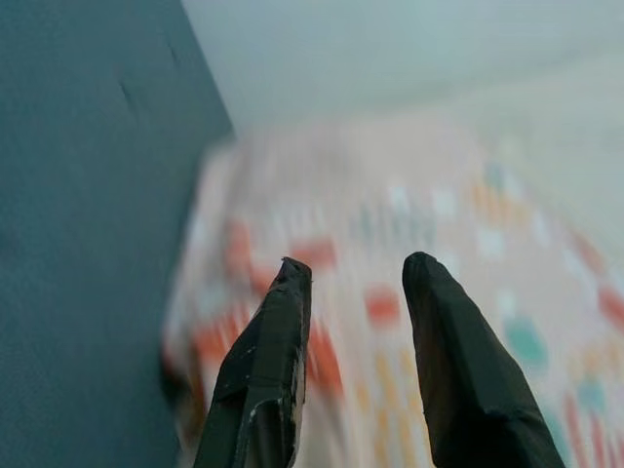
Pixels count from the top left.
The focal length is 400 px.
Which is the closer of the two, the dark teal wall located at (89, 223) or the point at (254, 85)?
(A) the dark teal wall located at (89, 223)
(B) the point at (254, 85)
A
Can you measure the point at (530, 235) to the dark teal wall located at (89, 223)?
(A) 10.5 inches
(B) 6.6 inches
A
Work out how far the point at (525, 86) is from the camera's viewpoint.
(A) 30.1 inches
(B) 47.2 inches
A
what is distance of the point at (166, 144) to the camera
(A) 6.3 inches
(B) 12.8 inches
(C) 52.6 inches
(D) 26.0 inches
B
